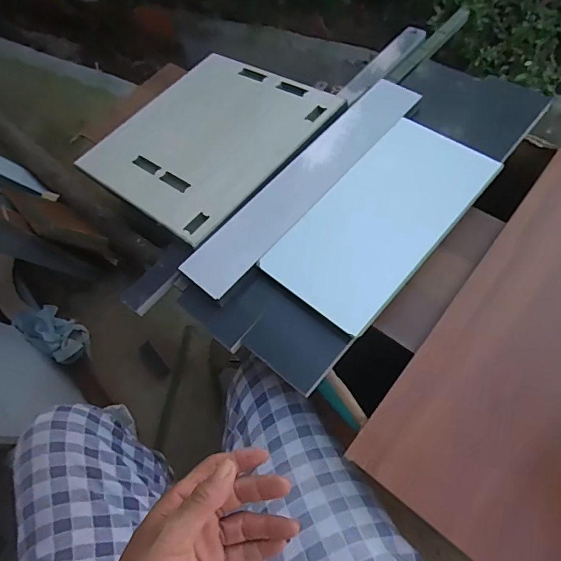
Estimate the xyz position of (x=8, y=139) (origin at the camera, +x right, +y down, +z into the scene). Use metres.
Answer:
(-0.854, -0.442, 1.345)

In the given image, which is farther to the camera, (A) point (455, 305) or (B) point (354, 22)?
(B) point (354, 22)

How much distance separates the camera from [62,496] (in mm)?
451

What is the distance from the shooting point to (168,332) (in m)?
1.063

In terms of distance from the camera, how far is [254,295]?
0.493m

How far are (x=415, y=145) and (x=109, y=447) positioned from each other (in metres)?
0.542

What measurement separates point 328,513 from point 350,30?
1774 millimetres

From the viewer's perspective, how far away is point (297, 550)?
38.7 centimetres

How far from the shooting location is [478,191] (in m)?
0.521

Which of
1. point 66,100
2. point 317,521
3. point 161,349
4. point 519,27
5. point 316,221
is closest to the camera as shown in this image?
point 317,521

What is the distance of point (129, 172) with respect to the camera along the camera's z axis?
0.622 m

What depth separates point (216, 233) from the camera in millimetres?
529

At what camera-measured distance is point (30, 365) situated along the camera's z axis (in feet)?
3.034

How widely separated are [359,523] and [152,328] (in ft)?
2.555

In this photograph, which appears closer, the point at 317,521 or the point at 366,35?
the point at 317,521

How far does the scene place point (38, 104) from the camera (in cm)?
143.6

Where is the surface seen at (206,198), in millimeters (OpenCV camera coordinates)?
(-96, -107, 559)

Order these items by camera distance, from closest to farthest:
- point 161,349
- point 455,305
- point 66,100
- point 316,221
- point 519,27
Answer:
point 455,305 → point 316,221 → point 161,349 → point 519,27 → point 66,100

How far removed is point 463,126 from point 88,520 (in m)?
0.673

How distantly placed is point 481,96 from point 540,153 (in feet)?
0.415

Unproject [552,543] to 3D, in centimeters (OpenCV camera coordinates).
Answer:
(23.6, 22.9, 37.3)

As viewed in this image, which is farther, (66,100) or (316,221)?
(66,100)

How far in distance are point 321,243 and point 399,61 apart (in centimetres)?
38.2
